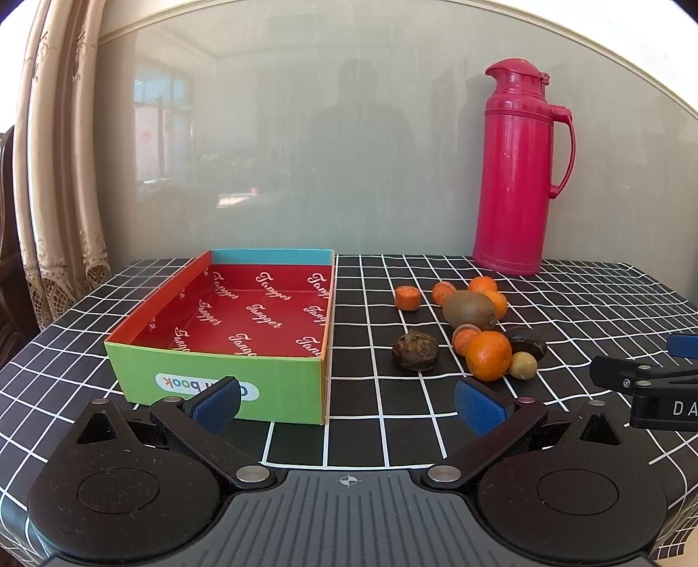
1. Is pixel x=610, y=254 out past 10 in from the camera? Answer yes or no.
yes
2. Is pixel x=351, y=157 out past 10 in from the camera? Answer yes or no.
yes
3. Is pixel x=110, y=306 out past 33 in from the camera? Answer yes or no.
no
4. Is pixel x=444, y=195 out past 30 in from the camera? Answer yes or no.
no
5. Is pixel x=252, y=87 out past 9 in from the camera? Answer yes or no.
yes
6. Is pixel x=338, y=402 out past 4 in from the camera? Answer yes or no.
yes
